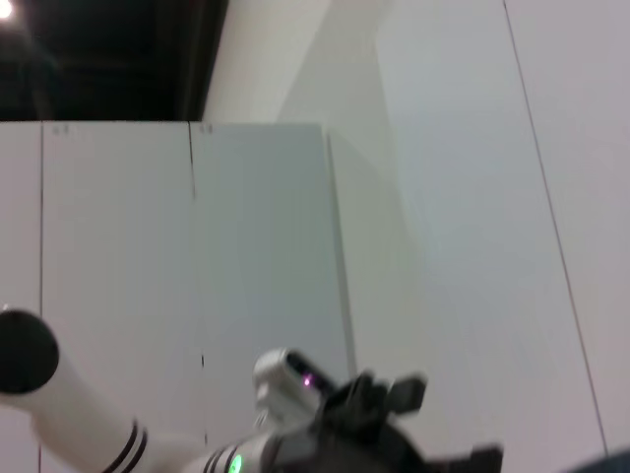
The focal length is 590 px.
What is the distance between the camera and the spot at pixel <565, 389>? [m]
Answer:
0.76 m.
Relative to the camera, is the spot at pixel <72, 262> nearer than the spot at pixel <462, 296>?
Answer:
No.
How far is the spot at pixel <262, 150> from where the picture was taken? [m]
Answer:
1.53 m.
